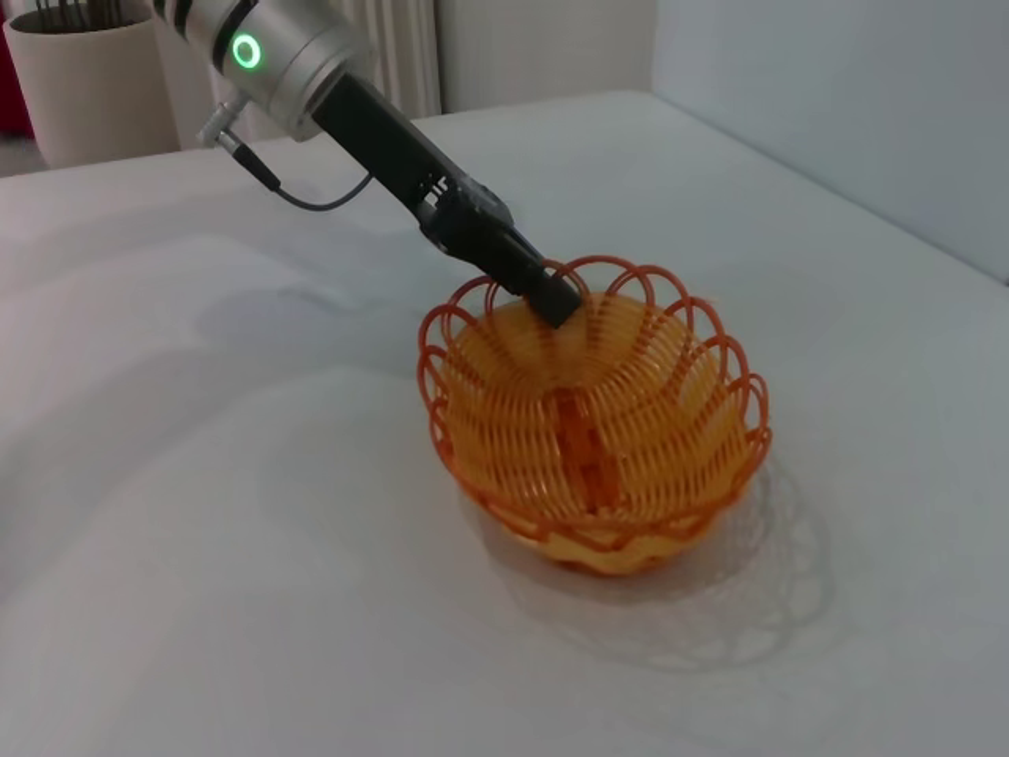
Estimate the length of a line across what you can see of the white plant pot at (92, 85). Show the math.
Real size ≈ 26.9 cm
Opposite edges: (26, 98), (161, 68)
Size in the image = √((161 - 26)² + (98 - 68)²) = 138 px
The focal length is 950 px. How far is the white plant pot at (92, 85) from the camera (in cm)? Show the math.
Depth = focal length × real size / size in the image = 950 × 26.9 / 138 = 185.2 cm
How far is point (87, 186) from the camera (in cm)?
68.6
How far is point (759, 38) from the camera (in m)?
0.68
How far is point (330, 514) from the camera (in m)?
0.38
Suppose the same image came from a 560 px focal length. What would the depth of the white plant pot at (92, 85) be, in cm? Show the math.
Depth = focal length × real size / size in the image = 560 × 26.9 / 138 = 109.2 cm
